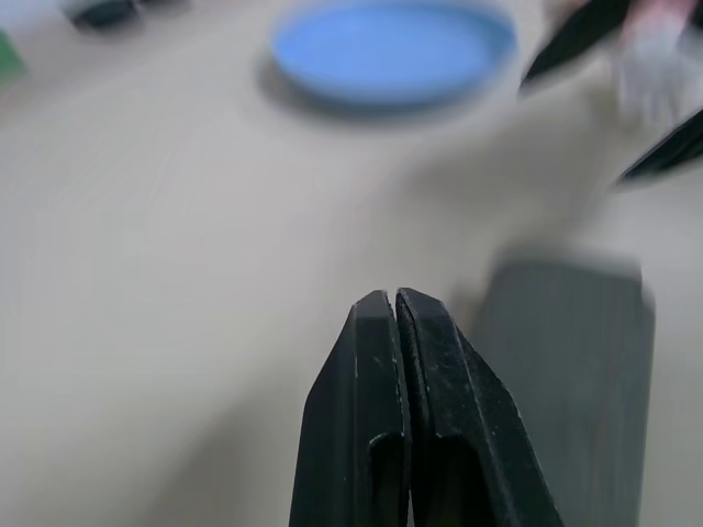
Now find how far the spot at (674, 145) is from the spot at (486, 389). Report lengths in inches. Format: JSON -> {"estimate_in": 5}
Compute the depth difference, the spot at (475, 23) minus the spot at (621, 411). Report lengths in inches. Format: JSON -> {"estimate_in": 8}
The spot at (475, 23) to the spot at (416, 360), how far (inches)? Format: JSON -> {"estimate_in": 14}
Along the viewing direction, how far away is the spot at (674, 145) (inches)? Format: JSON -> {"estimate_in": 6}
The spot at (633, 387) further away than the spot at (486, 389)? Format: JSON -> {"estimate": true}
From this vantage point, how far off is the spot at (634, 500) (inches)? Format: JSON -> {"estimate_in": 5}
Please tell me the depth of the spot at (416, 360) as seen from the camera. Report lengths in inches. Format: JSON -> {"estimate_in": 3}
